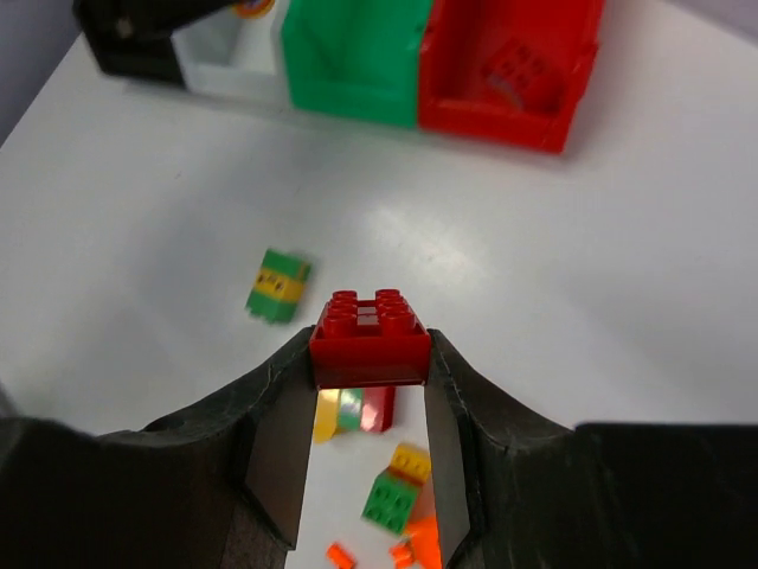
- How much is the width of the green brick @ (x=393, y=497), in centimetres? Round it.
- about 3 cm
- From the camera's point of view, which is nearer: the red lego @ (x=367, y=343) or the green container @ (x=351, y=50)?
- the red lego
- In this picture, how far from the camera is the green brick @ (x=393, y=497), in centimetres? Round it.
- about 33 cm
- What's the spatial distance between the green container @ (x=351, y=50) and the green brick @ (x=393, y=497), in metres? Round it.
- about 0.40 m
